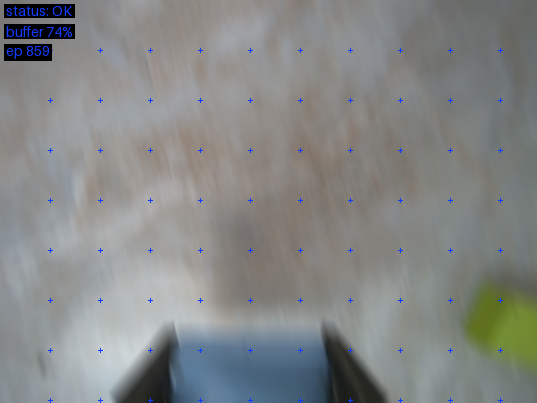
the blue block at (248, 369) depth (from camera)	0.067 meters
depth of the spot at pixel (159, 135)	0.115 meters
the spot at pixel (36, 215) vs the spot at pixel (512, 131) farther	the spot at pixel (512, 131)
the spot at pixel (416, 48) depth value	0.127 meters
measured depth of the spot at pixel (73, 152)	0.110 meters
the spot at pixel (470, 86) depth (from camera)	0.131 meters
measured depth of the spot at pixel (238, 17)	0.117 meters
